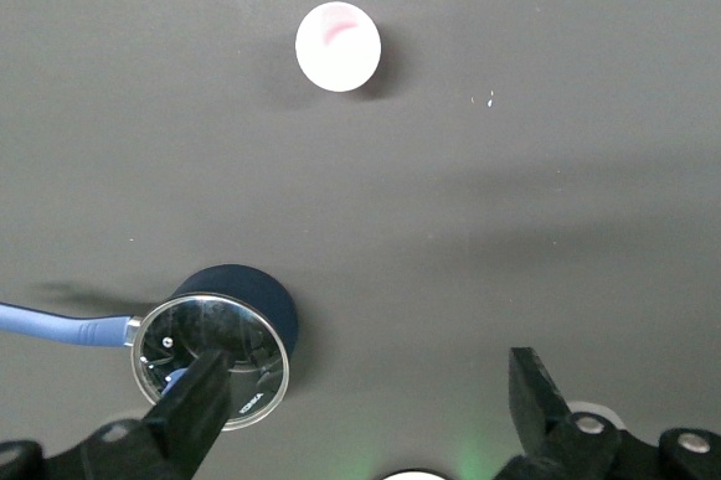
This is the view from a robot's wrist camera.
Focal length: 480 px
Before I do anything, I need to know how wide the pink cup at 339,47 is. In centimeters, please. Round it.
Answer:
about 8cm
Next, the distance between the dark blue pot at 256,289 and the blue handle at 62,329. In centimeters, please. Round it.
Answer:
about 20cm
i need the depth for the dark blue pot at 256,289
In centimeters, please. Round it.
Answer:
about 54cm
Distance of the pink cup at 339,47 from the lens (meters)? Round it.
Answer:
about 0.48m
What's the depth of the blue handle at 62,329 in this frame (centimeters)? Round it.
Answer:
about 49cm
